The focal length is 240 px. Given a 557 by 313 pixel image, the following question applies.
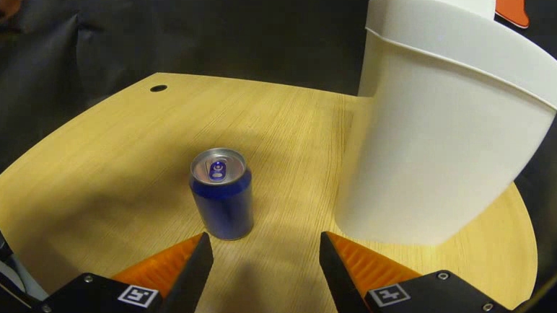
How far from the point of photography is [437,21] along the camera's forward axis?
0.085 metres

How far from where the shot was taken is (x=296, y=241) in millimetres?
269

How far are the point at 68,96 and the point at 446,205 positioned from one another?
1.025 m

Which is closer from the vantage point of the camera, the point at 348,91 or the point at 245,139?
the point at 245,139

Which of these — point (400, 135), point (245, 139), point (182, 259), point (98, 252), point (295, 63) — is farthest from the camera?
point (295, 63)

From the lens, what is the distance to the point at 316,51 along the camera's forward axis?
0.514 meters

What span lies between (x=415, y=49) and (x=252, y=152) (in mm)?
327

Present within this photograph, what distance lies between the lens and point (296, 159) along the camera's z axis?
39.2 cm

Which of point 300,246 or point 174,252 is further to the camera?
point 300,246

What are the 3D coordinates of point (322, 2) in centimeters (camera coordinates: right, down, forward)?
(10.4, -37.6, 39.3)

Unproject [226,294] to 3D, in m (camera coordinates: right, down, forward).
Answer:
(-0.053, 0.172, 0.206)

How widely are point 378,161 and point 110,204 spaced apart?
1.196 feet

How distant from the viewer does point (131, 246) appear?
0.771 ft

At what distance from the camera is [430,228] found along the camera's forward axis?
0.218 meters

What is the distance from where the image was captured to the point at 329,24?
17.31 inches

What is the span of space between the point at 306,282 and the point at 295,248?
0.169 feet

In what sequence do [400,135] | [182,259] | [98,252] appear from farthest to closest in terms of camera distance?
[98,252] → [400,135] → [182,259]

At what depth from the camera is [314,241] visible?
0.881ft

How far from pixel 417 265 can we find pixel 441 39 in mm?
281

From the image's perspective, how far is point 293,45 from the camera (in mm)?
516

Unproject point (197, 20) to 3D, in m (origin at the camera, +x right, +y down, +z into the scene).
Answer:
(-0.221, -0.426, 0.511)

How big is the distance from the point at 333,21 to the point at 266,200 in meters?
0.449

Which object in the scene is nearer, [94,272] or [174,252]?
[174,252]
